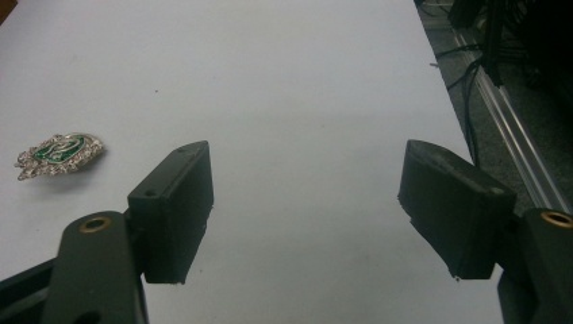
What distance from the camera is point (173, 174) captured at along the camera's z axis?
77 mm

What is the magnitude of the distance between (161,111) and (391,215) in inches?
5.59

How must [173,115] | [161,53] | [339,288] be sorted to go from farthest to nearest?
[161,53] > [173,115] > [339,288]

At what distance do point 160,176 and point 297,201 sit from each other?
3.06 inches

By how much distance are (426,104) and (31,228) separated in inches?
8.56

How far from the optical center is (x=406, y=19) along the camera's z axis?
218 mm

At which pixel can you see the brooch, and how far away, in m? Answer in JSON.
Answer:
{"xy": [60, 154], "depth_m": 0.150}

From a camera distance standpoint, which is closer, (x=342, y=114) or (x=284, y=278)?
(x=284, y=278)

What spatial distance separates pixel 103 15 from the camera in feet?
0.770

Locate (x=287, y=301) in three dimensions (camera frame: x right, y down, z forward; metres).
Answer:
(0.000, 0.057, 0.119)

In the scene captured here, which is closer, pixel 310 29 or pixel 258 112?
pixel 258 112

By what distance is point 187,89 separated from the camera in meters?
0.186

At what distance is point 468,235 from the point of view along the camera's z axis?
0.232 feet

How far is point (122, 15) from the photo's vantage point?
0.234 metres

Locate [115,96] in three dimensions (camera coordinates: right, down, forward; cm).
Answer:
(-10.8, -4.1, 18.5)

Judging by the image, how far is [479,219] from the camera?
68 mm

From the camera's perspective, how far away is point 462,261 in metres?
0.073

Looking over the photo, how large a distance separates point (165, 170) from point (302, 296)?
0.077 metres
